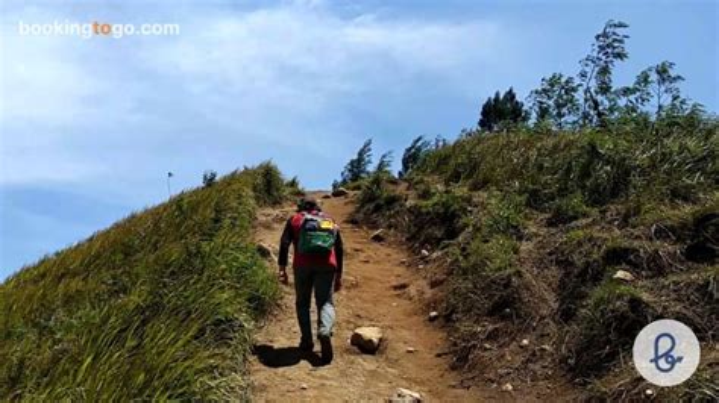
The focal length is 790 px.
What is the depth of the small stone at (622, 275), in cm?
774.0
